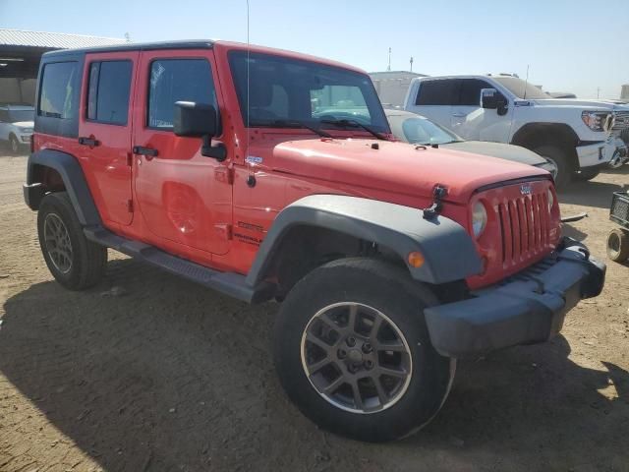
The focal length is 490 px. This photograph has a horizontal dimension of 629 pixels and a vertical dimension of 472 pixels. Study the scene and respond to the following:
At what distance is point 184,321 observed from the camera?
3.81 metres

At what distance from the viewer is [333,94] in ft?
11.7

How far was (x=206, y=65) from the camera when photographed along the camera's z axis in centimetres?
303

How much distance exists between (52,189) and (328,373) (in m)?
3.48

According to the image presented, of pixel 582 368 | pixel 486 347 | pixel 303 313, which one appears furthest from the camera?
pixel 582 368

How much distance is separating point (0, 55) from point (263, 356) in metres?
20.2

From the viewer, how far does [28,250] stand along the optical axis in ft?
18.3

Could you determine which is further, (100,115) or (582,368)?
(100,115)

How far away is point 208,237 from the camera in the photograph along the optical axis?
311cm

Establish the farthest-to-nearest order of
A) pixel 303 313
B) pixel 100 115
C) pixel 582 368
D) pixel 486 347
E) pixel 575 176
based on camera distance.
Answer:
1. pixel 575 176
2. pixel 100 115
3. pixel 582 368
4. pixel 303 313
5. pixel 486 347

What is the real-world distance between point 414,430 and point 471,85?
28.0 feet

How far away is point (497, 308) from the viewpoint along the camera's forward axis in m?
2.13

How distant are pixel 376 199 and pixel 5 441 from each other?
2.21 metres

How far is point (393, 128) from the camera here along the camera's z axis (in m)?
6.56

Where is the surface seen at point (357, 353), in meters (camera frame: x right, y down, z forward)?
(0.21, 0.57, 2.41)

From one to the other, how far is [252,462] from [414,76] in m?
22.1

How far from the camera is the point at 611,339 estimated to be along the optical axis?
3.59 m

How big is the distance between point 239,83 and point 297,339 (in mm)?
1547

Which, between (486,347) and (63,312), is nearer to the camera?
(486,347)

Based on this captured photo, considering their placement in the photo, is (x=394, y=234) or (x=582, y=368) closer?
(x=394, y=234)

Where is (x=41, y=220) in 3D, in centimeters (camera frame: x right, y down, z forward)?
(-252, -14, 455)

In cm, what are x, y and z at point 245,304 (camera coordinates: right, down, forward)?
(-58, 57, 410)

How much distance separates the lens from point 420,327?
7.00 feet
